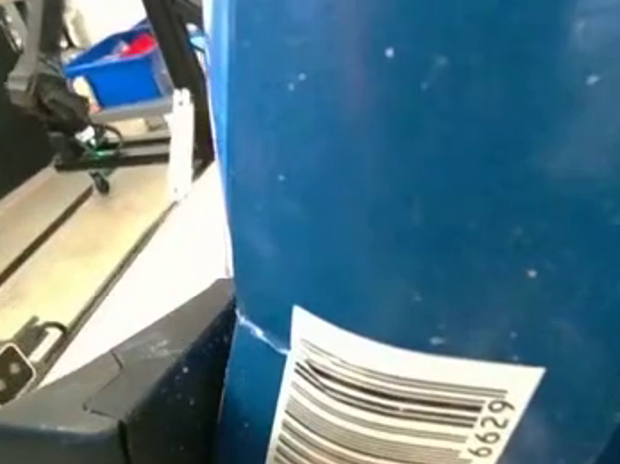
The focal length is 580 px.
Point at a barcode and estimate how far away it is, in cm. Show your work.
Location: (395, 418)
Endpoints: (278, 400), (498, 456)
Size in the image = √((498 − 278)² + (456 − 400)²) = 227 px
Real size ≈ 2.6 cm
Depth = focal length × real size / size in the image = 580 × 2.6 / 227 = 6.6 cm
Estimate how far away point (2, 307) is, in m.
2.305
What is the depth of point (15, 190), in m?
3.312
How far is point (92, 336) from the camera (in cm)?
57.1
